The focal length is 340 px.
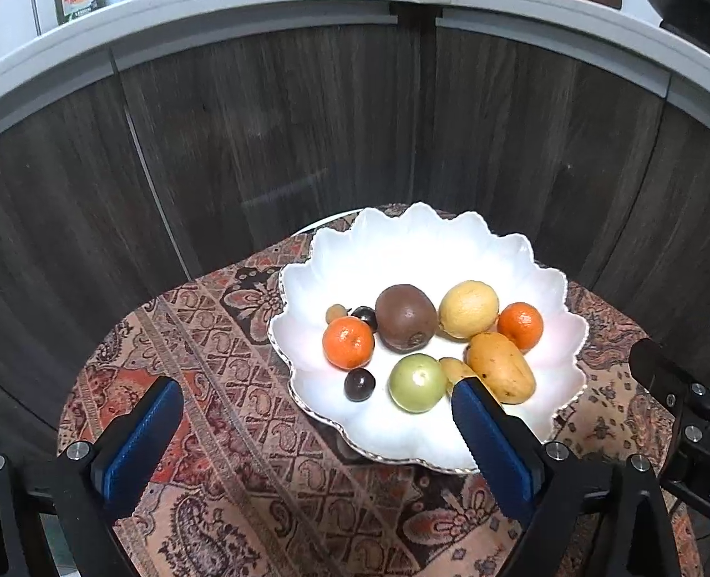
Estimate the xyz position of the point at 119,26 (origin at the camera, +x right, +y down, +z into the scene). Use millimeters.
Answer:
(-219, -258, 196)

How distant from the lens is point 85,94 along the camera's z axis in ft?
0.746

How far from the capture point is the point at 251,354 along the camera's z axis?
1.057ft

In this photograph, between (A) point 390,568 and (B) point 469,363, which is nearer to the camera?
(A) point 390,568

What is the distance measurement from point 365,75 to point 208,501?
0.551 meters

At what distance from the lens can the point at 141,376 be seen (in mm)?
293

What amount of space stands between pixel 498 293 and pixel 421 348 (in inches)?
4.33

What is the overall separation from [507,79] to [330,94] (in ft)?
0.824

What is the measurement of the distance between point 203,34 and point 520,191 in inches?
18.36

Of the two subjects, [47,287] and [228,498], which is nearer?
[228,498]

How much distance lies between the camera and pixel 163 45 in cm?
25.2

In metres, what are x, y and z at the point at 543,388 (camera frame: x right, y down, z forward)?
(0.171, 0.088, 0.263)

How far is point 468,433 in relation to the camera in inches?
3.97

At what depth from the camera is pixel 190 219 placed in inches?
16.10

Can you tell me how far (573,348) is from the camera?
25.9cm

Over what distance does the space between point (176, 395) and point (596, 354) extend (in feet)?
1.302

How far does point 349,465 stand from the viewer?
25.1cm

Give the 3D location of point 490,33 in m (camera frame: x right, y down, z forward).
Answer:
(0.195, -0.340, 0.340)

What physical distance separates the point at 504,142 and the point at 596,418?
37.6cm

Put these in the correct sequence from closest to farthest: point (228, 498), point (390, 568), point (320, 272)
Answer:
point (390, 568) → point (228, 498) → point (320, 272)

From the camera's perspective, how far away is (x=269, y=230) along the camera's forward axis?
1.654ft

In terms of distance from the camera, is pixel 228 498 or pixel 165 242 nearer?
pixel 228 498

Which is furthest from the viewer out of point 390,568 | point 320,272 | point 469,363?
point 320,272
